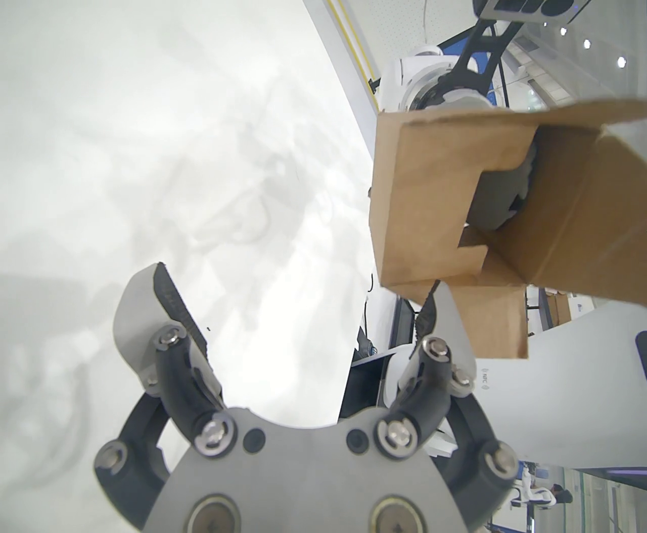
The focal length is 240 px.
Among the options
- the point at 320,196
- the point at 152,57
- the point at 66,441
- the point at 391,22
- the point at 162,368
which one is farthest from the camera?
the point at 391,22

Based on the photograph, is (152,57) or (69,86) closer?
(69,86)

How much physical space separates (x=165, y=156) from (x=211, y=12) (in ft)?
0.720

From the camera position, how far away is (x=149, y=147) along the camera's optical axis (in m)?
0.205

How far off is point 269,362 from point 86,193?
235mm

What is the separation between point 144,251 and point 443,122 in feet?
0.707

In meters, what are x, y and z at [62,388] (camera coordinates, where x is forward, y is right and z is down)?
(0.138, -0.154, 0.074)

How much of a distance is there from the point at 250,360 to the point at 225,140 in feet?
0.821

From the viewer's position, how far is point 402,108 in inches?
9.76

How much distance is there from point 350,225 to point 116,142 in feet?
1.316

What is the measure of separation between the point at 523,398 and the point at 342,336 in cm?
30.9

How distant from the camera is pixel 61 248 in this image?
150 mm

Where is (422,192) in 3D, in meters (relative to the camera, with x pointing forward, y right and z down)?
(0.105, 0.050, -0.034)

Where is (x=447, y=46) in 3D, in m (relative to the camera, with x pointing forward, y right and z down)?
(1.994, 1.234, -2.000)

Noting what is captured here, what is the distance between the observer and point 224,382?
238 mm

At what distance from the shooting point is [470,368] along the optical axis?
0.081m

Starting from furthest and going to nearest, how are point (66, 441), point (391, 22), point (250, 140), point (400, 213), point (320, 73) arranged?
point (391, 22) → point (320, 73) → point (250, 140) → point (66, 441) → point (400, 213)

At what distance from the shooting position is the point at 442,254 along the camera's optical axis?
0.411ft

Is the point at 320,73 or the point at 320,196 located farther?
the point at 320,73

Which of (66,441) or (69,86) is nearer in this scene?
(66,441)

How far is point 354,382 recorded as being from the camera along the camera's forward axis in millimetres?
775

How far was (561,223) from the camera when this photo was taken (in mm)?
103

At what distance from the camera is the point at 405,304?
2312 millimetres
